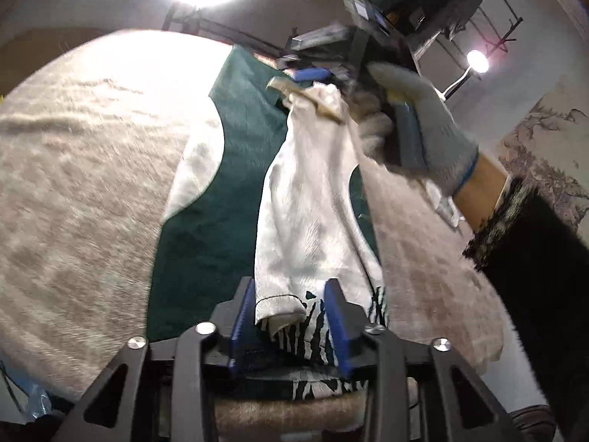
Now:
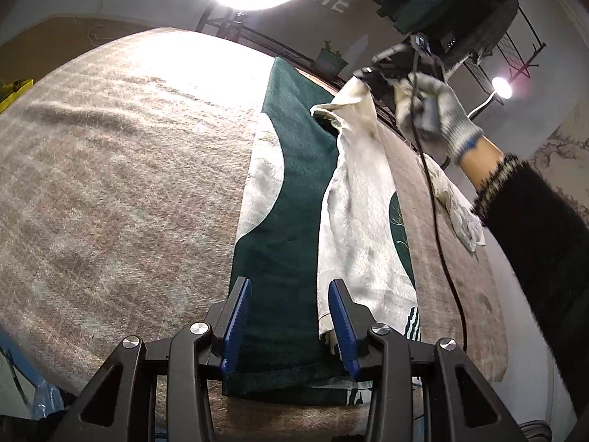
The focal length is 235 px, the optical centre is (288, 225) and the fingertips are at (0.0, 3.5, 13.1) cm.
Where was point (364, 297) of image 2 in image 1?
[312, 277]
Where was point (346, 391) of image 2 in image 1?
[292, 384]
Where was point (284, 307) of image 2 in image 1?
[211, 289]
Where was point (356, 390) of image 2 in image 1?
[305, 383]
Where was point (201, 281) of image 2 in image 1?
[129, 265]
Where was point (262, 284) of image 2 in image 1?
[189, 266]
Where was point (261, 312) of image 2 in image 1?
[188, 295]
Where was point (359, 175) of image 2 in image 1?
[313, 150]
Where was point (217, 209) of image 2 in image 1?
[149, 194]
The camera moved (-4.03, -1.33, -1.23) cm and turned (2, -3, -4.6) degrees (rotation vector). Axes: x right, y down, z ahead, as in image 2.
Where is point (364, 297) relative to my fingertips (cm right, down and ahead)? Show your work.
Same point in image 1: (312, 277)
Lens distortion: too large to triangulate
Depth ≈ 18.1 cm
Right of the camera ≈ 6.3 cm
Down from the camera ≈ 5.9 cm
From the fingertips = (right, down, depth) - fingertips = (6.3, 5.9, 18.1) - (0.0, 3.5, 13.1) = (6.3, 2.4, 5.0) cm
Is that point where the fingertips would close? no
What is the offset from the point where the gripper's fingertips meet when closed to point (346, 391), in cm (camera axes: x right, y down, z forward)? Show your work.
Same point in image 1: (292, 384)
Lens distortion: too large to triangulate
Depth ≈ 13.2 cm
Right of the camera ≈ 4.1 cm
Down from the camera ≈ 11.8 cm
From the fingertips = (right, down, depth) - fingertips = (4.1, 11.8, 13.2) - (0.0, 3.5, 13.1) = (4.1, 8.3, 0.1) cm
Is that point where the fingertips would close? no
